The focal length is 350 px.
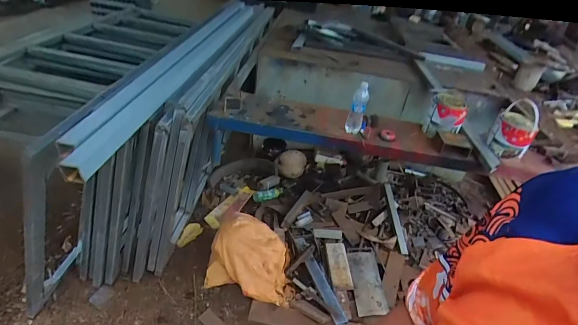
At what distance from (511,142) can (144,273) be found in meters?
1.689

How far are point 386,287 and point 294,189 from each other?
0.832 meters

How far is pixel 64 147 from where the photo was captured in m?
0.944

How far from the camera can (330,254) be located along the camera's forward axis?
175.5cm

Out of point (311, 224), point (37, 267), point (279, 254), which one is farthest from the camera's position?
point (311, 224)

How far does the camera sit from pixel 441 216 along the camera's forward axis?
220.6cm

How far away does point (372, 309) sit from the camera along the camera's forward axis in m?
1.569

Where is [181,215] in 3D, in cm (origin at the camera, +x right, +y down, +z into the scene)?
(-55.6, 27.2, 182.9)

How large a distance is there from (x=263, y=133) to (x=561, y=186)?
1.360 m

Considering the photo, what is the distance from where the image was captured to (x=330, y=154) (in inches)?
98.12

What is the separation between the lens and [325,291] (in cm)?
161.9

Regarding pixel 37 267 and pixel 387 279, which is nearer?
pixel 37 267

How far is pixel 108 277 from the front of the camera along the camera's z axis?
1.560 metres

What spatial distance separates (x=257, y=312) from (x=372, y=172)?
1.258m

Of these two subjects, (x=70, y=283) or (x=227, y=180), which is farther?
(x=227, y=180)

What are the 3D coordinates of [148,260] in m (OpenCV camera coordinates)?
(-0.645, 0.450, 1.630)

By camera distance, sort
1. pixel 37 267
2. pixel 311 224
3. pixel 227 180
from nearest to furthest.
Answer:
pixel 37 267 → pixel 311 224 → pixel 227 180

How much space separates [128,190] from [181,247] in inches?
19.68

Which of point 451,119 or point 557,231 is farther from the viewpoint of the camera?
point 451,119

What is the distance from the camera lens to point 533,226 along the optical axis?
0.230 m

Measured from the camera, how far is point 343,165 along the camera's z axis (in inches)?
95.21

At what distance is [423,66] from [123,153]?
2062mm

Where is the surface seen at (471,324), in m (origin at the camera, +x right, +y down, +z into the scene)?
(0.113, 0.100, 0.220)
